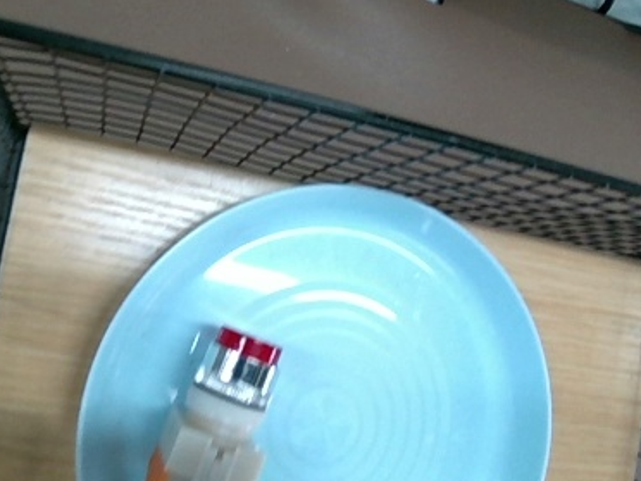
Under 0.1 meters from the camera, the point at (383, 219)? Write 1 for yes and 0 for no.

0

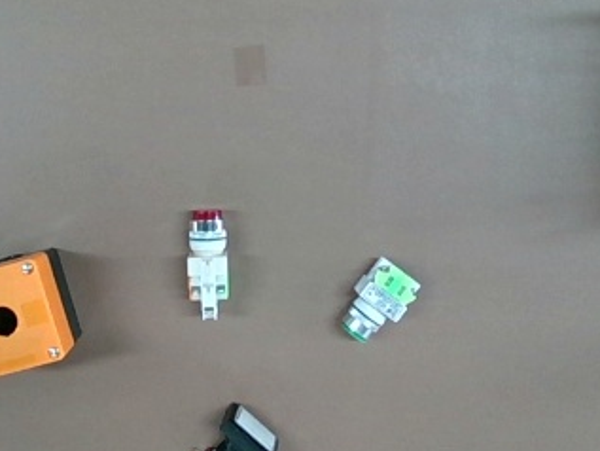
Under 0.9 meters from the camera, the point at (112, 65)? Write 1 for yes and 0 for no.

1

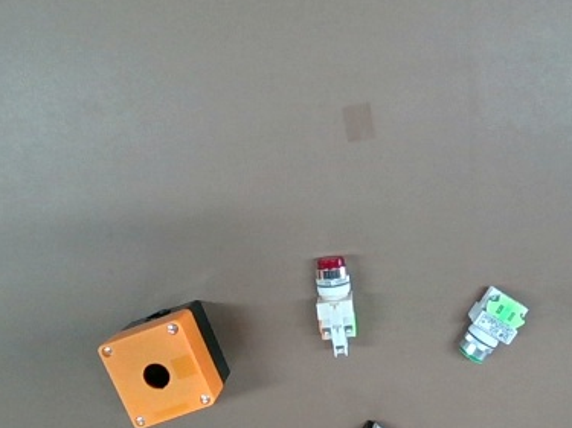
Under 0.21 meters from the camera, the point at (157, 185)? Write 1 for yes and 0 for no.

0

